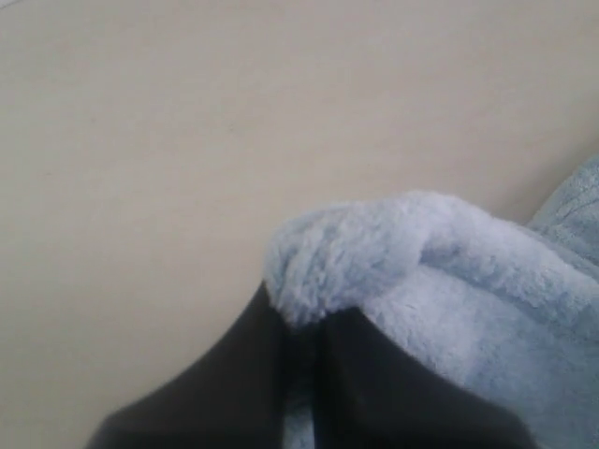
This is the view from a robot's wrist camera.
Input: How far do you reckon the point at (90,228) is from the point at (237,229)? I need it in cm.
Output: 13
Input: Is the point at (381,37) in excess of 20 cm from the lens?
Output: Yep
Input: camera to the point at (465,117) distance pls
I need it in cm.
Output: 30
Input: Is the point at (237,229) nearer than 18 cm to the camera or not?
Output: Nope
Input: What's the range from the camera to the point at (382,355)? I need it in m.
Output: 0.08
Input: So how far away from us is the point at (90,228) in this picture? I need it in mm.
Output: 380
